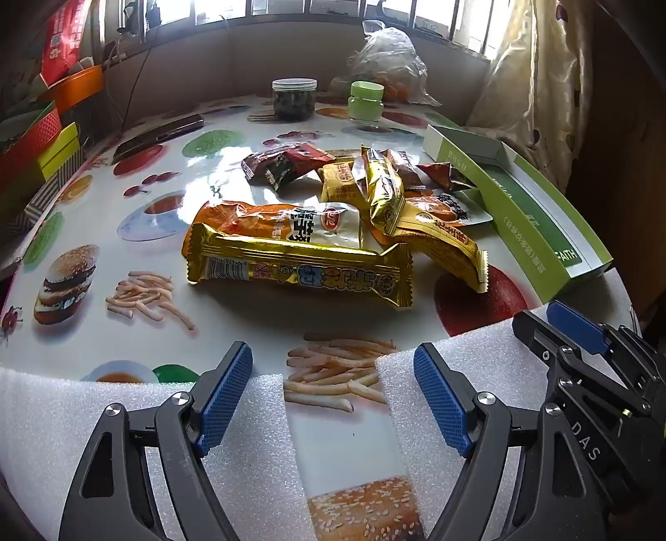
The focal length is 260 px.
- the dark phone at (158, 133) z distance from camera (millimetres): 292
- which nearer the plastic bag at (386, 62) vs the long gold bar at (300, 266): long gold bar
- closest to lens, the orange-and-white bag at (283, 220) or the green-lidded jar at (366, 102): orange-and-white bag
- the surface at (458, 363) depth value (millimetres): 119
